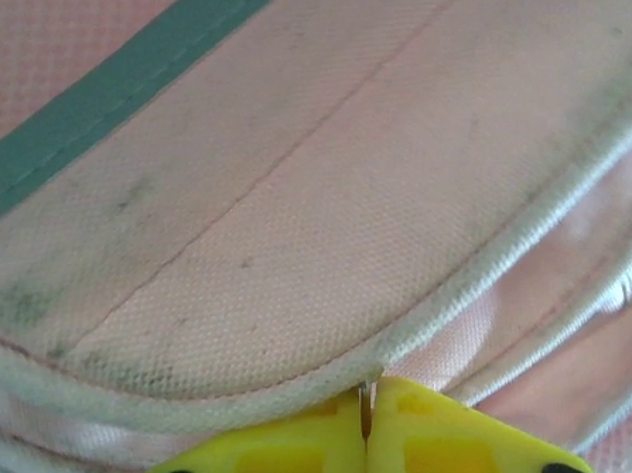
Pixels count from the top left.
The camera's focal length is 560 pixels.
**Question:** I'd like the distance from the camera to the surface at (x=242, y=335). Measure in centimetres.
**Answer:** 8.0 centimetres

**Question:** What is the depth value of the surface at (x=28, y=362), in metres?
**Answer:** 0.078 metres

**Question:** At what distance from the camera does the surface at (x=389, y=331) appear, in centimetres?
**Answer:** 8.0 centimetres

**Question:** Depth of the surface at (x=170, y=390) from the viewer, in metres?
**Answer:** 0.077 metres

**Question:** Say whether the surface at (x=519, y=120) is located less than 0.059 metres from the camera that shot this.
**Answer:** no

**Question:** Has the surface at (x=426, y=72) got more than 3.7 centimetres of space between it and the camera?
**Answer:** yes

